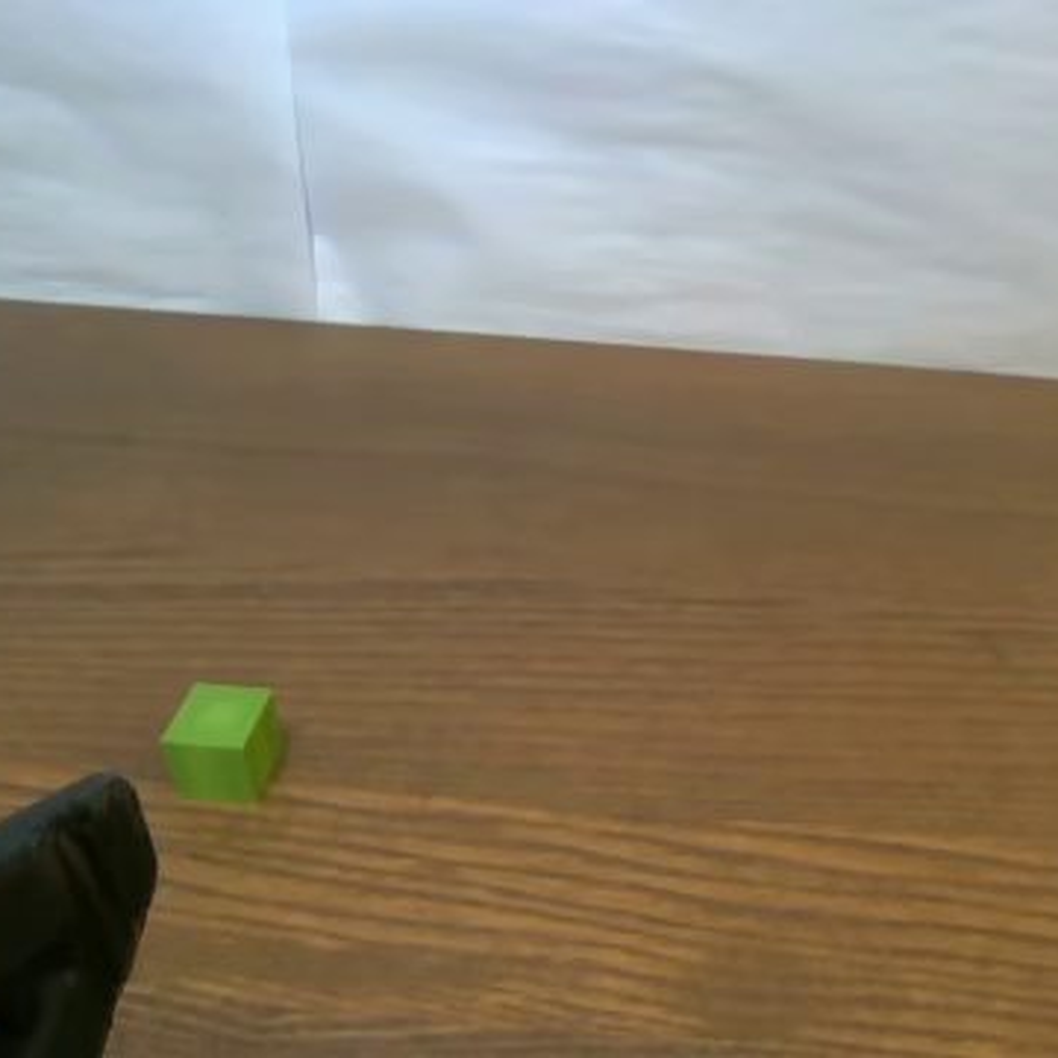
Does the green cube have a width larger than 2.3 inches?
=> No
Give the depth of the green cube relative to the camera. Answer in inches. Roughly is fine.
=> 12
